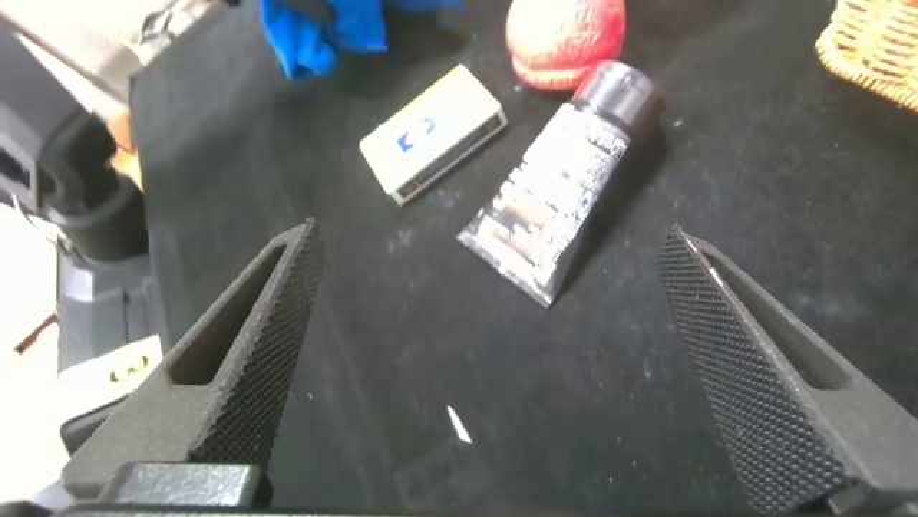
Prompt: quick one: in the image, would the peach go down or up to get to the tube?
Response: down

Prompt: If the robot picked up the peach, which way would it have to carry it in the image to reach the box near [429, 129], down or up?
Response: down

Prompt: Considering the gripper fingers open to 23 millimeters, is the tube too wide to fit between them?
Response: yes

